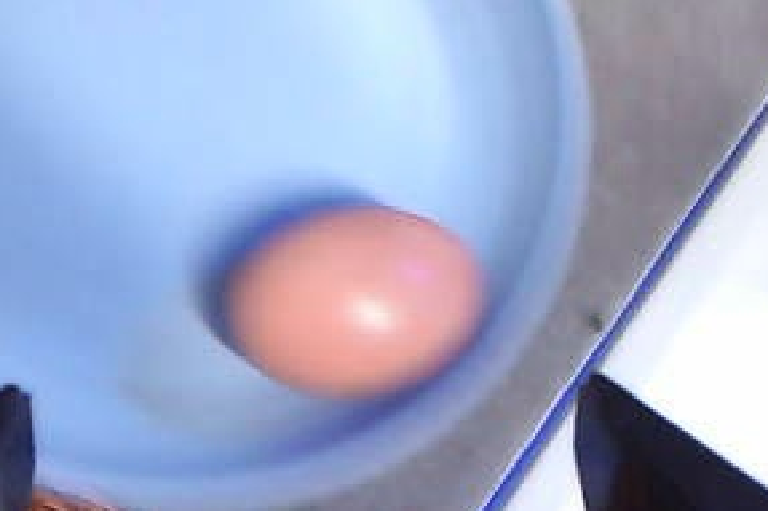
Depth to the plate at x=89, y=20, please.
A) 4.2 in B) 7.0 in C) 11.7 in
C)
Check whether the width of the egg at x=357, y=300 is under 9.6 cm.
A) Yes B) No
A)
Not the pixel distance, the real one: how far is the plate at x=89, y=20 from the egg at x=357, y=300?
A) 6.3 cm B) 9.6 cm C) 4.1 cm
B)
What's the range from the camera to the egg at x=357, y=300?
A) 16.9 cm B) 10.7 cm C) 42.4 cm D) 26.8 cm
D)
